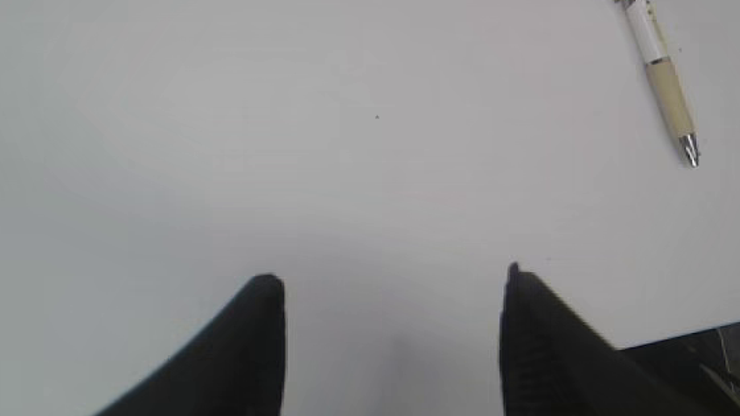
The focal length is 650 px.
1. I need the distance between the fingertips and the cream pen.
Distance from the claw tips to the cream pen is estimated at 10.1 in.
